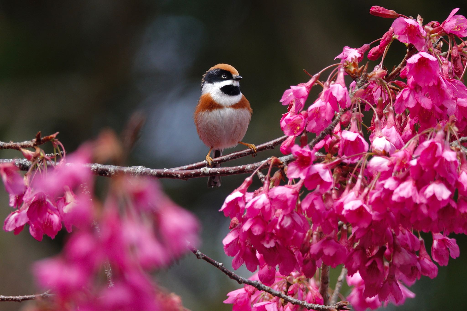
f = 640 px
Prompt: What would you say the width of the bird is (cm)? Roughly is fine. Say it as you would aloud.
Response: Four centimetres.

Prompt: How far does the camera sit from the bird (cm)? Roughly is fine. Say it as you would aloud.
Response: Forty-five centimetres.

